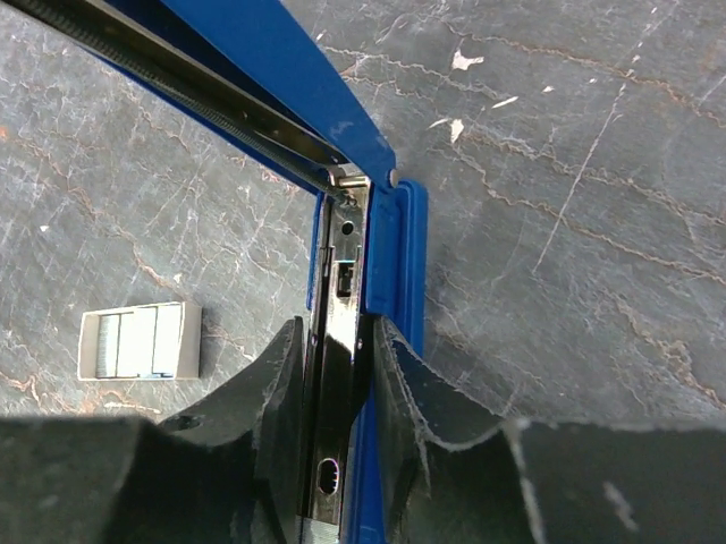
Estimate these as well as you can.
Should the end effector go left or right so it's aligned with the stapler at (263, 51)? Use a full sentence.

With the gripper as reference, the stapler at (263, 51) sits to the left.

How far forward along the gripper's pointing direction does the stapler at (263, 51) sit relative to the gripper's fingertips, in millimetres? Use a full sentence.

Moving straight along its axis, the tool tip reaches the level of the stapler at (263, 51) after 6 mm.

